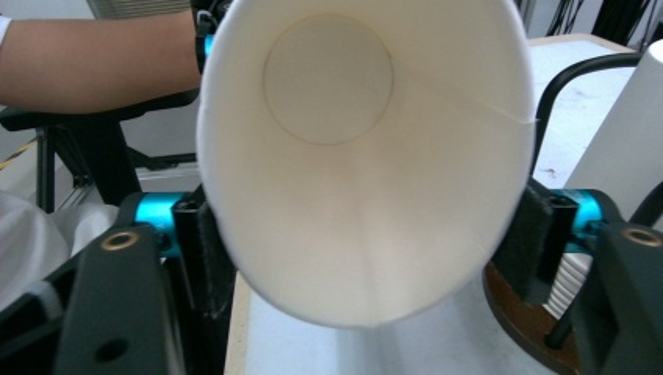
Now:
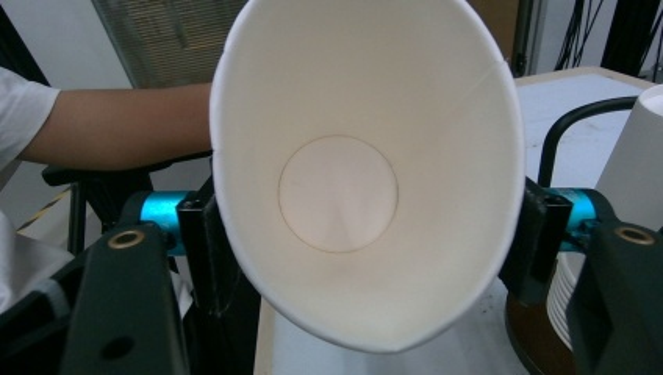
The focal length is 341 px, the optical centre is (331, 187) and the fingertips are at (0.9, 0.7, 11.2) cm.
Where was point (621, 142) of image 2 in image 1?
[618, 107]
